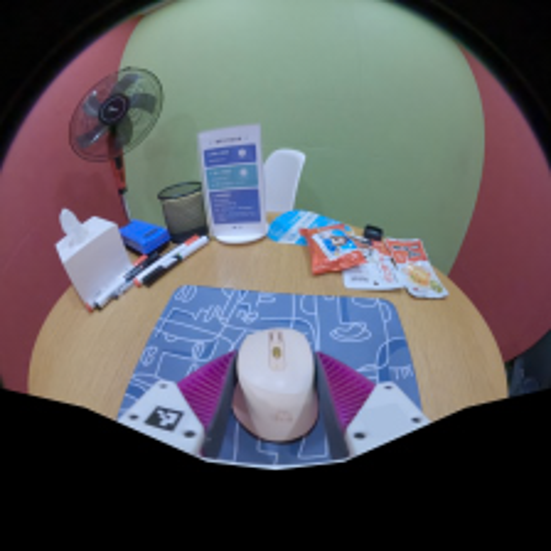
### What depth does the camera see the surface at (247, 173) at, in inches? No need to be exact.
The z-distance from the camera to the surface at (247, 173) is 12 in.

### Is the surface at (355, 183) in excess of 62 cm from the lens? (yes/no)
Yes

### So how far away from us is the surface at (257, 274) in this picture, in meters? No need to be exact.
The surface at (257, 274) lies at roughly 0.31 m from the camera.

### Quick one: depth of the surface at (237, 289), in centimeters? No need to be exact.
The distance from the camera to the surface at (237, 289) is 29 cm.

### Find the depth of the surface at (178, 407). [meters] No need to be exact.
In camera coordinates, the surface at (178, 407) has a depth of 0.08 m.

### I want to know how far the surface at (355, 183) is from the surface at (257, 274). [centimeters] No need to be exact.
Straight-line distance, the surface at (355, 183) to the surface at (257, 274): 96 cm.

